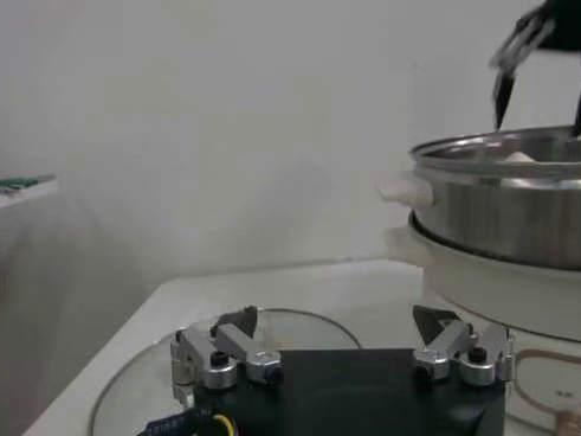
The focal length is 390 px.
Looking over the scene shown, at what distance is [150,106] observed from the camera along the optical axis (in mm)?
672

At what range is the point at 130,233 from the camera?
2.425 feet

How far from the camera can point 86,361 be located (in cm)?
81.8

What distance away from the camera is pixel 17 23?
65.1cm

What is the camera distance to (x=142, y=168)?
0.703 metres

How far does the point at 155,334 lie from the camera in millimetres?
550

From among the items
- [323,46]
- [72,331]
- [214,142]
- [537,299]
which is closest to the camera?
[537,299]

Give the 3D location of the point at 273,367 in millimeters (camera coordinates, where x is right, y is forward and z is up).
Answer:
(-7, 159, -61)

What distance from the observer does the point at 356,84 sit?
0.636 meters

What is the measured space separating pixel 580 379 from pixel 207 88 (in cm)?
61.7

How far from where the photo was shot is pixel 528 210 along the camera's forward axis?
260 mm

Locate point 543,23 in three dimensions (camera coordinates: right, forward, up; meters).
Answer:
(0.257, 0.382, 0.197)

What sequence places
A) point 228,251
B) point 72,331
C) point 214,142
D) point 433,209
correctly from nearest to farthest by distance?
point 433,209, point 214,142, point 228,251, point 72,331

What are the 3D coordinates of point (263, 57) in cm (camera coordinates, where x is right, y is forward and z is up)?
(-4.3, 63.7, 25.8)

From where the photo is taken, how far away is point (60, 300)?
0.785m

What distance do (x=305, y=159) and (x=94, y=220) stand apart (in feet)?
1.333

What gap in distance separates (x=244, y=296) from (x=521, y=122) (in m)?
0.542

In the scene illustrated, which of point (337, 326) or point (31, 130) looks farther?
point (31, 130)

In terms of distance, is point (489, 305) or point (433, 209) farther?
point (433, 209)

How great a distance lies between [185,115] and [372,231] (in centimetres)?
38.2

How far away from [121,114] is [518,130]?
61.2 centimetres

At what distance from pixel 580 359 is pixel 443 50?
507mm

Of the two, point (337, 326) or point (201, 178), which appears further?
point (201, 178)
